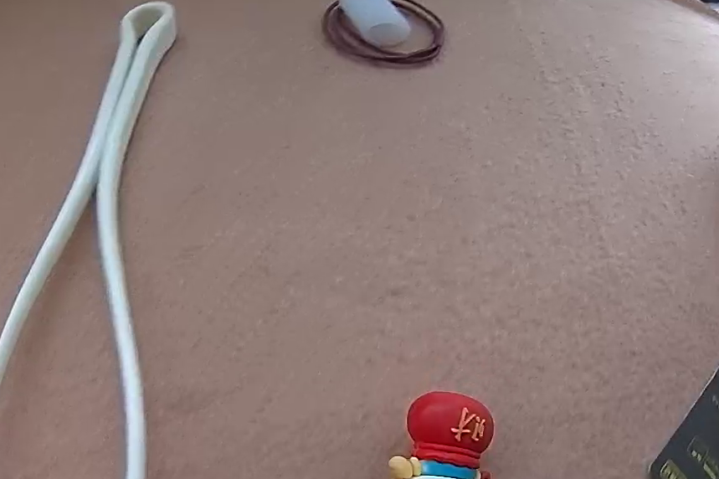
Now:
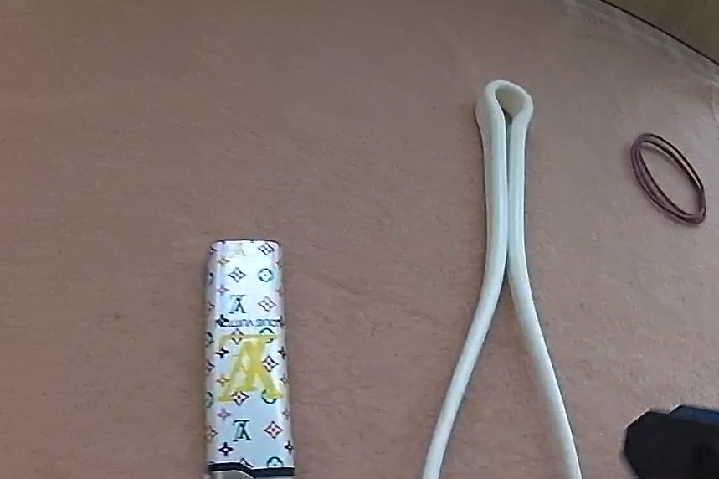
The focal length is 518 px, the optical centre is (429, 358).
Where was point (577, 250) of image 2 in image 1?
[203, 133]
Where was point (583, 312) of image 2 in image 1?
[195, 196]
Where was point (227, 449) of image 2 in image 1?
out of view
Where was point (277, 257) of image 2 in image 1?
out of view
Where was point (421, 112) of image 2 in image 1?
[66, 67]
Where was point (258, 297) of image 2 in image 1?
out of view
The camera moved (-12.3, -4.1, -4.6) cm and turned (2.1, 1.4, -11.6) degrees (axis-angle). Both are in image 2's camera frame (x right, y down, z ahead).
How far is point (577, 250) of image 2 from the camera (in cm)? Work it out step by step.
In image 1: (203, 133)
Lens distortion: too large to triangulate
Depth ≈ 19.8 cm
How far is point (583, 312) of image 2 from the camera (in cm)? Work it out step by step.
In image 1: (195, 196)
Lens distortion: too large to triangulate
Depth ≈ 18.9 cm
